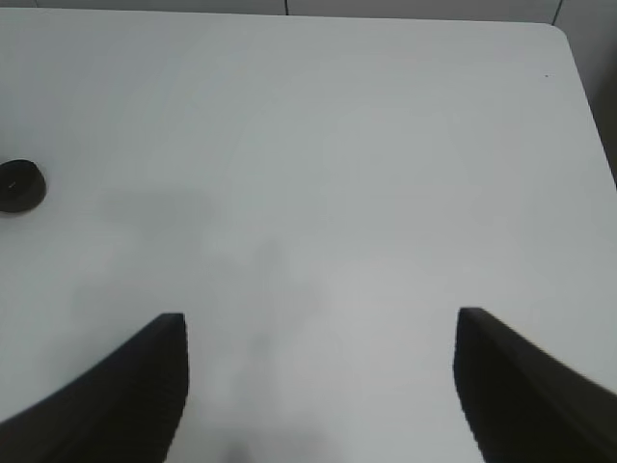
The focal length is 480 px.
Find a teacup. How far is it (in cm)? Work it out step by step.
Position in the image: (19, 186)
Endpoints: (23, 159), (23, 212)
Size in pixels = 212 - 159 = 53 px
True size: about 4.8 cm
Depth = focal length * true size / size in pixels = 480 * 4.8 / 53 = 43.5 cm
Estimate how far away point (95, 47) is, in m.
0.55
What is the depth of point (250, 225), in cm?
42.0
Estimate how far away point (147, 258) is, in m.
0.40
